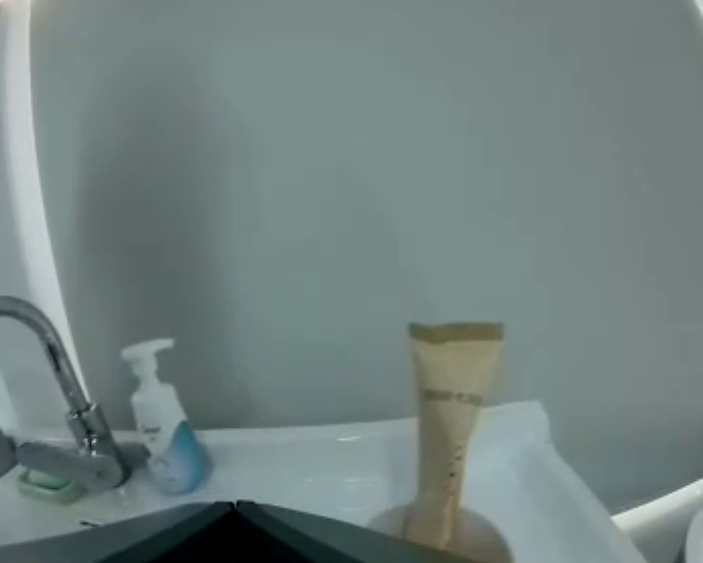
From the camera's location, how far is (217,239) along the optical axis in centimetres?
43.1

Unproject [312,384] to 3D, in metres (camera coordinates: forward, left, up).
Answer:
(0.453, 0.054, -0.155)

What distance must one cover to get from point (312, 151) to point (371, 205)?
0.354 feet

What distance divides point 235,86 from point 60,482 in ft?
1.972

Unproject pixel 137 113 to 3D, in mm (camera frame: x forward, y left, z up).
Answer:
(410, 317, 298)

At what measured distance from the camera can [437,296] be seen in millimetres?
456

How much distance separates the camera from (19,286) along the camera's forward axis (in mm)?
347

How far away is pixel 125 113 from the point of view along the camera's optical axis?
0.408 metres

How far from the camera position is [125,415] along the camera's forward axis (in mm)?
437

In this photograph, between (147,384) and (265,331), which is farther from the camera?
(265,331)

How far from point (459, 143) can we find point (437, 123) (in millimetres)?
40

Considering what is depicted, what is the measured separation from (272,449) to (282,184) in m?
0.348

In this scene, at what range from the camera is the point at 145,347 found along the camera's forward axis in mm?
236

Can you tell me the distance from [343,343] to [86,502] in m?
0.407

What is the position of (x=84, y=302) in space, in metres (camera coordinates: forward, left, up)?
(0.421, 0.474, -0.015)

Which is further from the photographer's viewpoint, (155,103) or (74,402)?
(155,103)

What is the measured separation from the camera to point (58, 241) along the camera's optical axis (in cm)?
41.1

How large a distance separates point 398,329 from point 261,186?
279 mm

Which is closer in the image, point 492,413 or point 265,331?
point 492,413

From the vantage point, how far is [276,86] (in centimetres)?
42.4

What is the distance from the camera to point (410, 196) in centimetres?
44.5
